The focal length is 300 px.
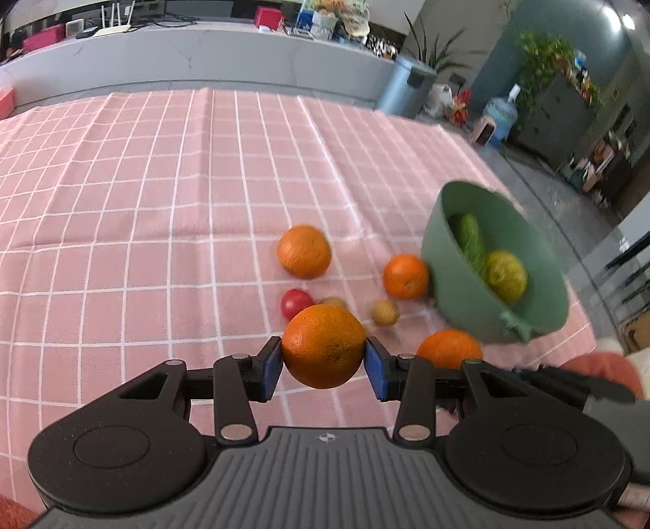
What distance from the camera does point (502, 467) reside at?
0.140 feet

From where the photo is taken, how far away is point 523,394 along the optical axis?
0.067 meters

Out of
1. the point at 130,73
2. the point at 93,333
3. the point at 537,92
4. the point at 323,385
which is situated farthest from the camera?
the point at 537,92

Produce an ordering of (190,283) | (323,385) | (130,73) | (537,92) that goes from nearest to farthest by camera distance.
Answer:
(323,385) < (190,283) < (130,73) < (537,92)

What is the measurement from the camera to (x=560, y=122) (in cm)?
201.3

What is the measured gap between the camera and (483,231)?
1.174 ft

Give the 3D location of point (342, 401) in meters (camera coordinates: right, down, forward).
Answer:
(0.013, 0.098, 0.216)

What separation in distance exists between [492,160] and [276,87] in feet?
5.050

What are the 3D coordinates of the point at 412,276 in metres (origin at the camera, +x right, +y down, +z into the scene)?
(0.077, 0.004, 0.261)

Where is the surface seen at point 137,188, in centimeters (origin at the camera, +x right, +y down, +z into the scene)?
(-19.9, -8.8, 26.9)

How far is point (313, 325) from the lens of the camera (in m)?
0.138

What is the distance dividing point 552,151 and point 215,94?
133.32 inches

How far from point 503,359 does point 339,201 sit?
0.263m

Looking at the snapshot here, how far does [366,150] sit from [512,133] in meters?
2.570

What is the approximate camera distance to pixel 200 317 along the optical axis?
0.219 m

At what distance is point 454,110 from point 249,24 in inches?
60.79

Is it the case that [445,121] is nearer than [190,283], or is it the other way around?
[190,283]

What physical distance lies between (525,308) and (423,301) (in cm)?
14.7

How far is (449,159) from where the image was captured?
535 millimetres

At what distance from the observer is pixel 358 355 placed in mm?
140

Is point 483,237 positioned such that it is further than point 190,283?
Yes

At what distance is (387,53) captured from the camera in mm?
1463

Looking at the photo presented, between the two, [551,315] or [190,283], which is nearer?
[190,283]
